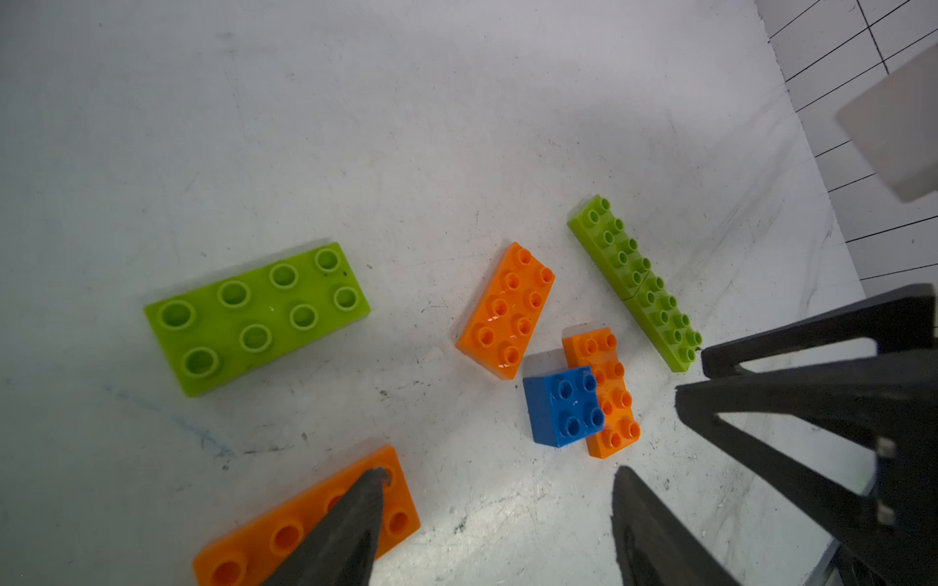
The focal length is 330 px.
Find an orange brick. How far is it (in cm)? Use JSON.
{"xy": [500, 328], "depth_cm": 16.3}
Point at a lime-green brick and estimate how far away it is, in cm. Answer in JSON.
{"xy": [242, 320], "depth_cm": 11.3}
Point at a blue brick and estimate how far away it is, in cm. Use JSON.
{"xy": [564, 411], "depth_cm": 15.9}
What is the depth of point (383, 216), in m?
0.157
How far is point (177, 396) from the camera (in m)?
0.110
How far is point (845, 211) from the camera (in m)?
0.493
